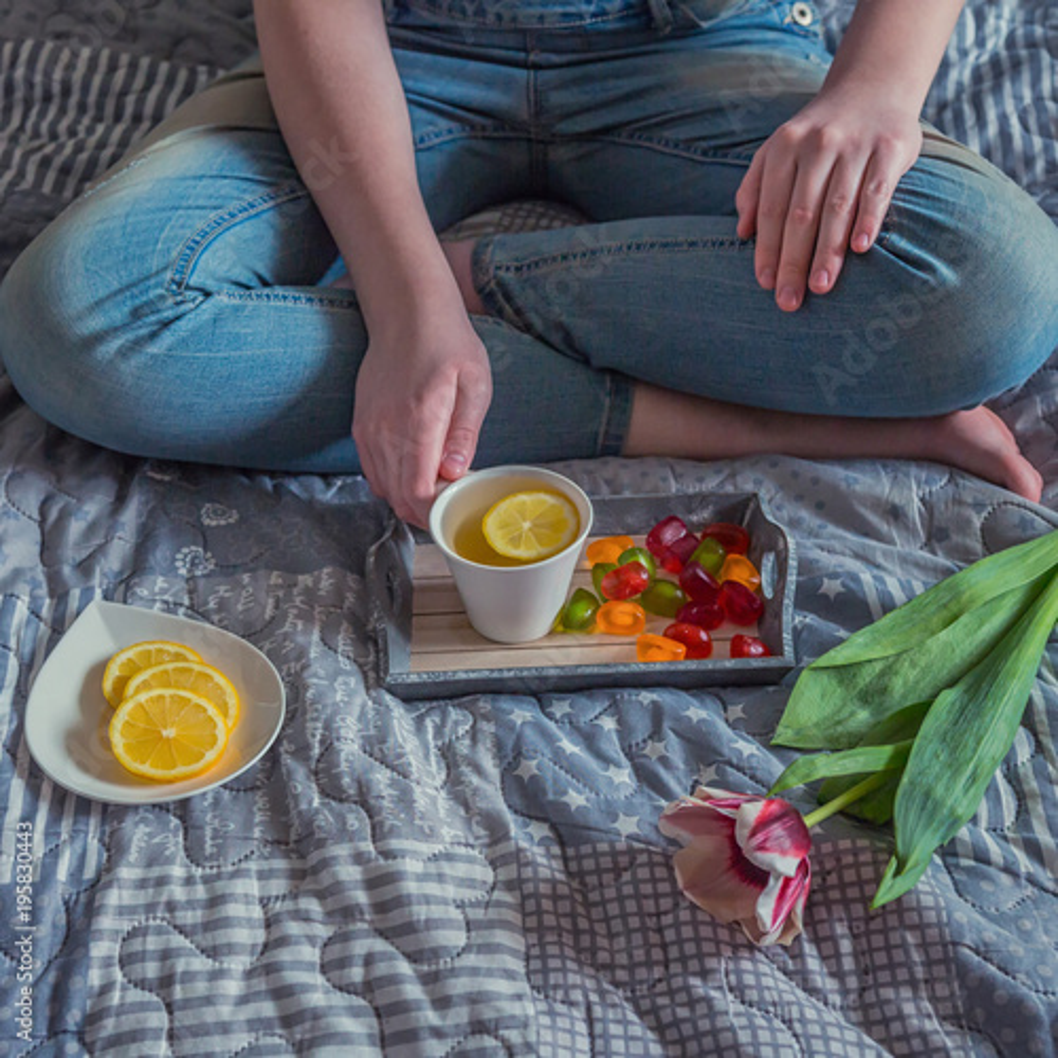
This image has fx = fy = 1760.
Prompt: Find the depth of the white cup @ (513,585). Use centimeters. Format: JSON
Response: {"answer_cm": 95}

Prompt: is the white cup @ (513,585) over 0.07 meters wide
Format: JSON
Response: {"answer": true}

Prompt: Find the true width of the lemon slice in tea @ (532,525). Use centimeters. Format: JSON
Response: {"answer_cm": 5}

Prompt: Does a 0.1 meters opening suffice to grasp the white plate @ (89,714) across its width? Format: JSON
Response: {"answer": false}

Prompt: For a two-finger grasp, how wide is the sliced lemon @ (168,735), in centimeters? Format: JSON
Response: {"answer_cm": 6}

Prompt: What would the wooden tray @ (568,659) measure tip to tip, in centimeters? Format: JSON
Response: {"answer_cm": 24}

